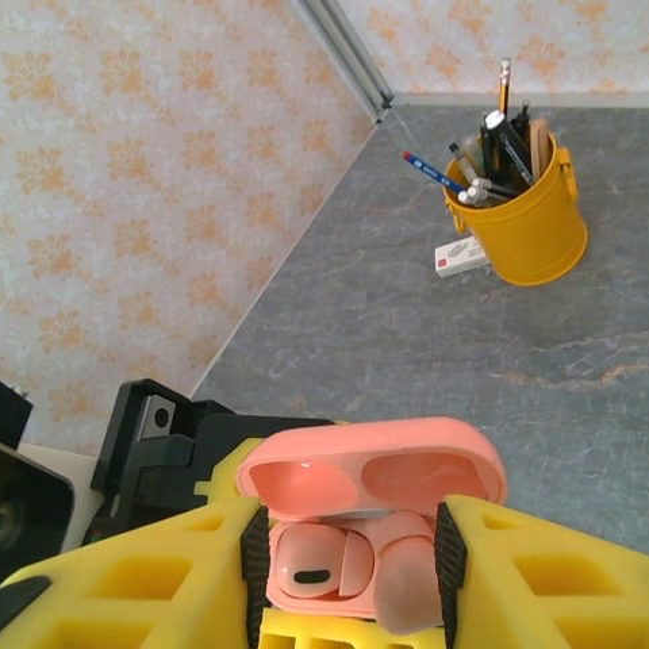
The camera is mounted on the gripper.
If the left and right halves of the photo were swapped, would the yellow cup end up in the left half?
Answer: yes
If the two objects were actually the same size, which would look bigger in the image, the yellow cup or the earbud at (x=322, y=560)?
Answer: the earbud
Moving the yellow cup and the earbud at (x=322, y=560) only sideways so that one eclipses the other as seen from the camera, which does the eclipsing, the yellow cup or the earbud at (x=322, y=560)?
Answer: the earbud
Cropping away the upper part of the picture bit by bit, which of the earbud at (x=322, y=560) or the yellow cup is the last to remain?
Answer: the earbud
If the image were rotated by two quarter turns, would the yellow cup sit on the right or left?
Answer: left
